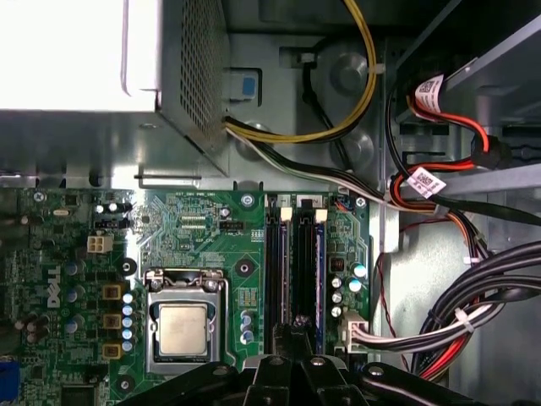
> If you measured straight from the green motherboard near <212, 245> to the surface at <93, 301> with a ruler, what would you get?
Around 84 millimetres
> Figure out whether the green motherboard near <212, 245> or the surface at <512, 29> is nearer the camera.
The surface at <512, 29>
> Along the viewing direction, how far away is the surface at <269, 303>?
Around 210 millimetres
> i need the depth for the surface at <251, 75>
Around 229 millimetres
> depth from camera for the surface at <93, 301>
Around 213 millimetres
